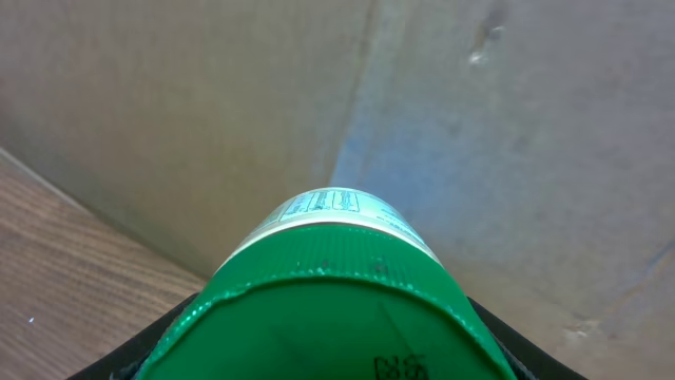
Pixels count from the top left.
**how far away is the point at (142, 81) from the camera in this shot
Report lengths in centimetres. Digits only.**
22.4

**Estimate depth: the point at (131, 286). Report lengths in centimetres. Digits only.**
26.0

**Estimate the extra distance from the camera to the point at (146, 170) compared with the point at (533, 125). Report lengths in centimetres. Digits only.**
12.8

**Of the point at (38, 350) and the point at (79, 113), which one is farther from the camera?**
point at (79, 113)

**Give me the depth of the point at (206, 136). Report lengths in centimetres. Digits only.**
22.0

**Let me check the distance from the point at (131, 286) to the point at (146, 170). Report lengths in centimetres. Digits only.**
9.0

